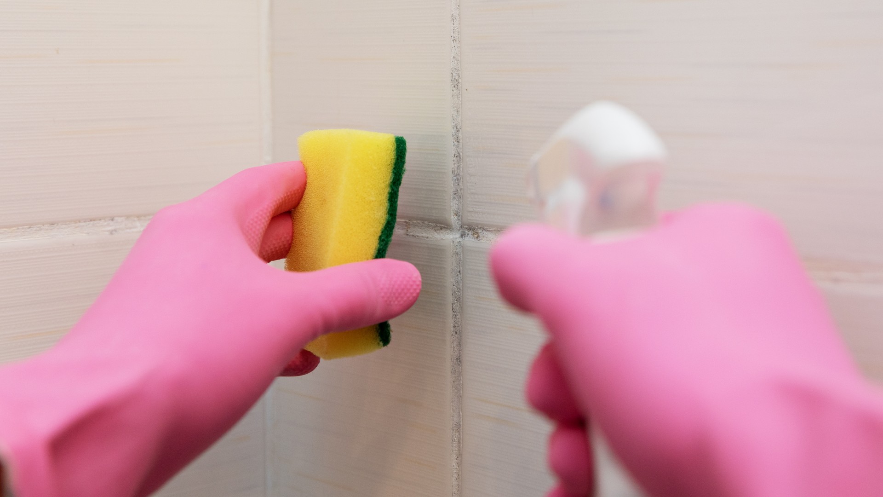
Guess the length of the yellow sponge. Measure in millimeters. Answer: ~93mm.
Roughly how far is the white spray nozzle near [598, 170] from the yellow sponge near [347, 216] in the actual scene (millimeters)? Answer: ~131mm.
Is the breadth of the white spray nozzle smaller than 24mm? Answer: No.
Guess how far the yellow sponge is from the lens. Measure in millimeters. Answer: ~381mm.
